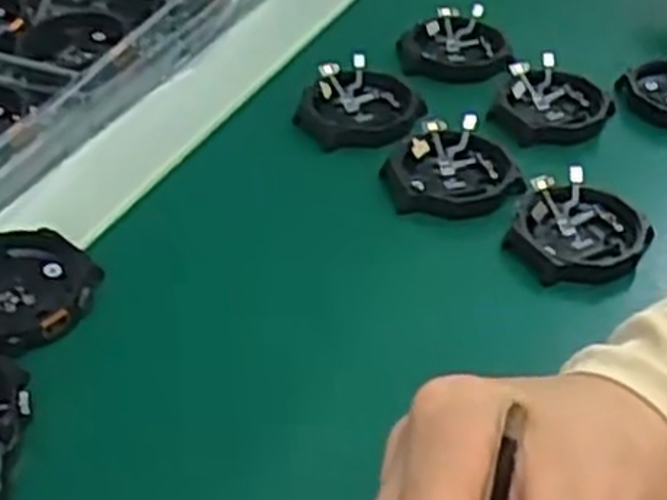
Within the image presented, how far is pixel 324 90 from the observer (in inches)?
17.55

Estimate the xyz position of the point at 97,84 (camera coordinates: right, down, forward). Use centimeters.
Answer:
(-9.9, -7.0, 43.1)

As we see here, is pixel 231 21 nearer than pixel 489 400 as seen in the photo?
No

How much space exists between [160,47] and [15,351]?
180mm

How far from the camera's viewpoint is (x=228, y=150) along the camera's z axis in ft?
1.393

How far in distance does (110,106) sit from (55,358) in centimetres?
13.5

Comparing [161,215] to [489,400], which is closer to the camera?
[489,400]

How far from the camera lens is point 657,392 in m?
0.253

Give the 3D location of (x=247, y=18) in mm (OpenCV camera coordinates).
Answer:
(-43, -116, 505)

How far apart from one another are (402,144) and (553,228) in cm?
7.7

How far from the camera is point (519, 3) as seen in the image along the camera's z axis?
2.180 feet

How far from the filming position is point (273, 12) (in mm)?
517

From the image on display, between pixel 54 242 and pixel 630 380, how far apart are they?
8.30 inches

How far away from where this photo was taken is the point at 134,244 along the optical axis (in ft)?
1.258

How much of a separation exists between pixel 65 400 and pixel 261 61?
233mm

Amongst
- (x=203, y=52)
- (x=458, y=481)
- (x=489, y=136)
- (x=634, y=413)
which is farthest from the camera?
(x=203, y=52)

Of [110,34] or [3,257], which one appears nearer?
[3,257]

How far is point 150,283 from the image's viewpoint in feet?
1.233

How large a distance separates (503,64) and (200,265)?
0.598ft

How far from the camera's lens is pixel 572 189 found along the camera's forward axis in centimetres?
39.4

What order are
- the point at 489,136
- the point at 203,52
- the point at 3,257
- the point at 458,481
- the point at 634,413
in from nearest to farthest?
the point at 458,481 < the point at 634,413 < the point at 3,257 < the point at 489,136 < the point at 203,52

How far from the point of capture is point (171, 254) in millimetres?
385

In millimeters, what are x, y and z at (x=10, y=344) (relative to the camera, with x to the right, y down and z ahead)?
(-103, 30, 333)
